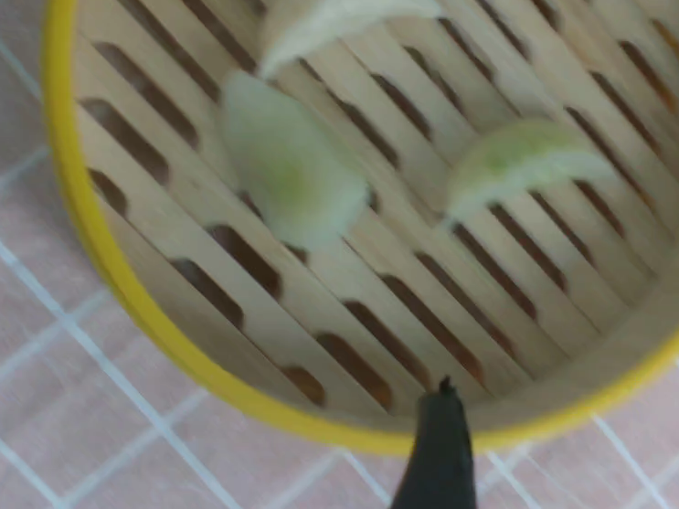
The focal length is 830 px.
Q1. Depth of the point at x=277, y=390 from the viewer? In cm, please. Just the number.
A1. 24.3

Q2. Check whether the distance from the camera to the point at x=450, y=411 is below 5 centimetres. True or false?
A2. false

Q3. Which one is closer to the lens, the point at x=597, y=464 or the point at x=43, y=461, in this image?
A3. point at x=43, y=461

